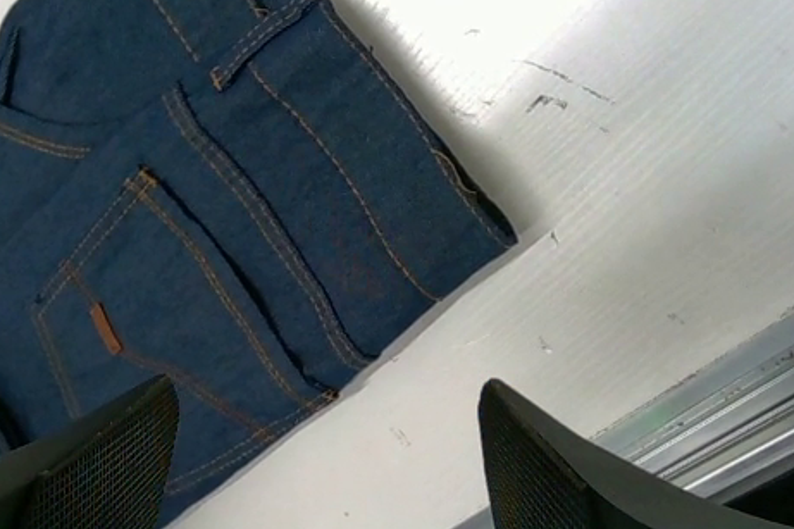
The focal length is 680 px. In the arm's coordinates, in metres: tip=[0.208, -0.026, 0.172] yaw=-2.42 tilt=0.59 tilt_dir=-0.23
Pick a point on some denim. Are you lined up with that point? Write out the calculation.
Denim: pixel (178, 181)
Where the gripper would land: (467, 222)
Offset right in the image ≈ -0.143 m
Offset up in the image ≈ 0.002 m
Image right, in the arm's axes = (cos(yaw), sin(yaw)) = (cos(-2.42), sin(-2.42)) = (-0.751, -0.661)
Image up, in the arm's axes = (-sin(yaw), cos(yaw)) = (0.661, -0.751)
Move = offset right × image right + offset up × image up = -0.143 × (-0.751, -0.661) + 0.002 × (0.661, -0.751) = (0.109, 0.093) m
Target = tip + move = (0.208, -0.026) + (0.109, 0.093) = (0.317, 0.067) m
Length of the move = √(0.109² + 0.093²) = 0.143 m
Lined up (within 0.02 m)? 0.143 ≥ 0.02, so no
